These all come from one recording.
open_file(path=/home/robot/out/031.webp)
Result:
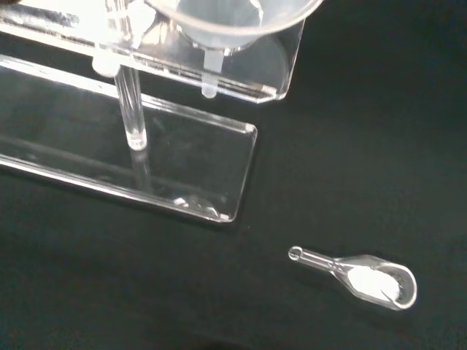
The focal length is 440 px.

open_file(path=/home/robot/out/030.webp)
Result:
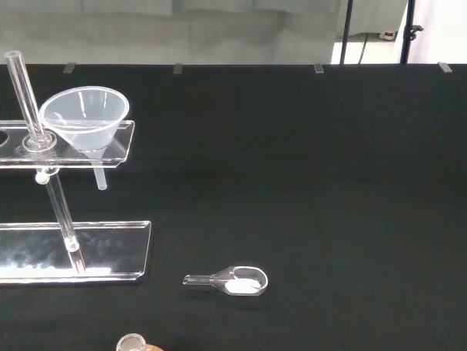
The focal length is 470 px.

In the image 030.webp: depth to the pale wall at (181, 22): 129.2 centimeters
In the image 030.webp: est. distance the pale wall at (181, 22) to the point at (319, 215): 81.4 centimeters
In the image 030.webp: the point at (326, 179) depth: 75.4 centimeters
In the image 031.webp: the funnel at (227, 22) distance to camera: 18.9 centimeters
